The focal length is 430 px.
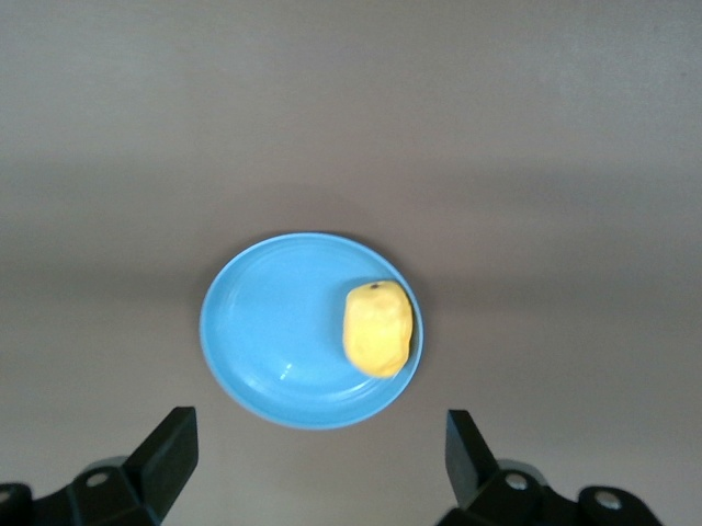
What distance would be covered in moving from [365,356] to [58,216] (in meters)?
0.297

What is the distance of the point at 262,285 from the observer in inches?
15.23

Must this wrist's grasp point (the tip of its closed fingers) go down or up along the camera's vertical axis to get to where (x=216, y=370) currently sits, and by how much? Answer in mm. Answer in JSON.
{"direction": "down", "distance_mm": 40}

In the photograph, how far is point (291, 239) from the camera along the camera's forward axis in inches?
14.47

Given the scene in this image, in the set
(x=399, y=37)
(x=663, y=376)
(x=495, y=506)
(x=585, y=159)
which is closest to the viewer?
(x=495, y=506)

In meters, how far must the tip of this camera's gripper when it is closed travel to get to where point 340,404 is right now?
0.270

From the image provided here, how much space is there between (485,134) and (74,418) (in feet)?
1.625

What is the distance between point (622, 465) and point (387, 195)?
39.1 centimetres

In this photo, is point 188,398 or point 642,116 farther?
point 188,398

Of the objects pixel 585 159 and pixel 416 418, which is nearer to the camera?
pixel 585 159

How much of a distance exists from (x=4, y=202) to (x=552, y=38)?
474 mm

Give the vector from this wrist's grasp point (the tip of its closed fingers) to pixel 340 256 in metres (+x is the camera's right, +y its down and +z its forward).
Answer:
(-0.001, -0.067, 0.211)

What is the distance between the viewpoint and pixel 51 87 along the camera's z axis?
336mm

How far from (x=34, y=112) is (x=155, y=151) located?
3.94 inches

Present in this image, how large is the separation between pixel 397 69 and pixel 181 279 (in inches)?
10.31

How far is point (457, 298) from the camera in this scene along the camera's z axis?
15.42 inches

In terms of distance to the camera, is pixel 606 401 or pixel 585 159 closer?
pixel 585 159

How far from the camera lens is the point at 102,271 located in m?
0.389

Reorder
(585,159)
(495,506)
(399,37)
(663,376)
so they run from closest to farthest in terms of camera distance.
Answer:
(495,506), (399,37), (585,159), (663,376)

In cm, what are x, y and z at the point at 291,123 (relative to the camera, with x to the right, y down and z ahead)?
(-5.1, -11.4, 34.2)

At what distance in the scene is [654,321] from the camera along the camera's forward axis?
1.301 ft

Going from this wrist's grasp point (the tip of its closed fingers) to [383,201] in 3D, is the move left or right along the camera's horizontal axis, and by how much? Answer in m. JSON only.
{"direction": "right", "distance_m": 0.036}

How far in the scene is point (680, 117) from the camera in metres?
0.336

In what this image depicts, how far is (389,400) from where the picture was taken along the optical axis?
40.5cm

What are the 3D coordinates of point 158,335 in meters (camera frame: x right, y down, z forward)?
(-0.190, 0.069, 0.411)

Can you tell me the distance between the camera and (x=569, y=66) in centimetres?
32.5

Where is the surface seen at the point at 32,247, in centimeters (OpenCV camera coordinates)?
(-29.2, -1.6, 38.2)
